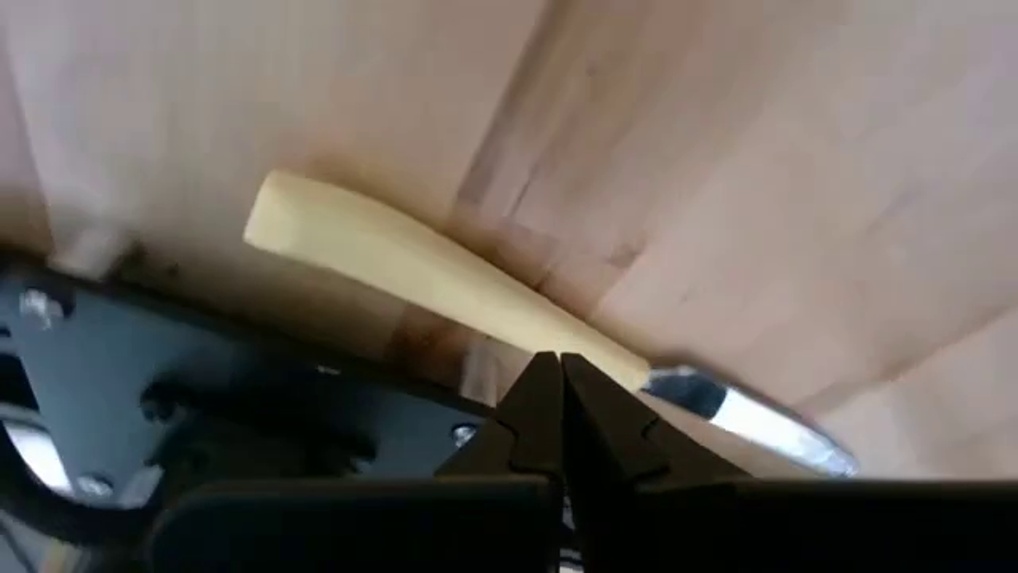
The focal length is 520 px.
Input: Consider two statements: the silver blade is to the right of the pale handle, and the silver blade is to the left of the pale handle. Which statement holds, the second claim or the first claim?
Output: The first claim
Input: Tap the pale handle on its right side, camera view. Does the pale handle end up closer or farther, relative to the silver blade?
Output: Farther
